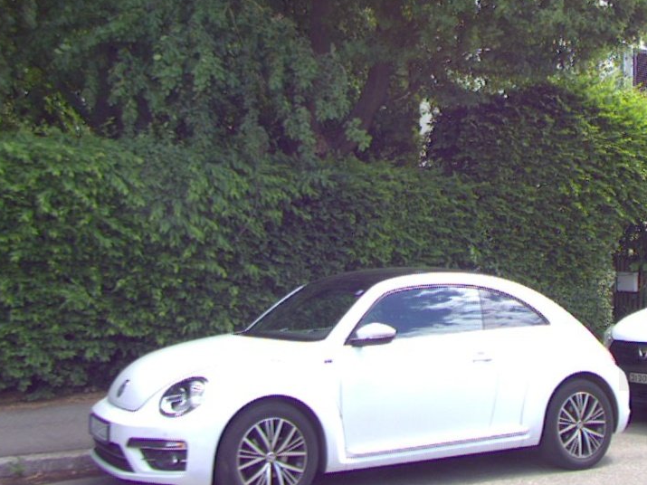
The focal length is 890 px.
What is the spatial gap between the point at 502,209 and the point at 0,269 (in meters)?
6.19

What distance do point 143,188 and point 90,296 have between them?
113cm

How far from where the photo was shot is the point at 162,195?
29.5ft

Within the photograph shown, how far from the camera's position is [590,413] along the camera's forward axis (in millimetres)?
6738

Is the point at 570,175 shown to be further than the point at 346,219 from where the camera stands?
Yes

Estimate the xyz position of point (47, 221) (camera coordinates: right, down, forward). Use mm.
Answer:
(-2592, -198, 8446)

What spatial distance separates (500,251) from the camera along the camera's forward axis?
458 inches

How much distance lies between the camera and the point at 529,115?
11.8 m

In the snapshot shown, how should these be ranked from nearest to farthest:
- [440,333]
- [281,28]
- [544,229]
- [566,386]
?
1. [440,333]
2. [566,386]
3. [281,28]
4. [544,229]

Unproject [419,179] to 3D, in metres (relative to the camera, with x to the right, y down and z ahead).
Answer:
(1.17, -0.74, 10.78)

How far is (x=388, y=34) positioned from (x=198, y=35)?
7.97ft

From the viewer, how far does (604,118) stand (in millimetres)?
12207

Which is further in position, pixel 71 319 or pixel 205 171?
pixel 205 171

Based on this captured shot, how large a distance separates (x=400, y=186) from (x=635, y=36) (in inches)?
159

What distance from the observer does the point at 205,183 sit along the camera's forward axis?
9.21 meters

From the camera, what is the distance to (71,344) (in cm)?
874

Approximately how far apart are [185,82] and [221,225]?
5.28ft

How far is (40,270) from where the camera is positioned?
27.8 feet

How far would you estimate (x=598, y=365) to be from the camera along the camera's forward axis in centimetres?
677

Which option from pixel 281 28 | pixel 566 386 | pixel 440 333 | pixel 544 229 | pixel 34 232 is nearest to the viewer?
pixel 440 333

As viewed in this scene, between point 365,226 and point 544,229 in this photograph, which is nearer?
point 365,226

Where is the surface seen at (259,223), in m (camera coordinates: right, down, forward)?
(-0.69, -0.19, 9.59)

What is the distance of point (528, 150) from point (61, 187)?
6108mm
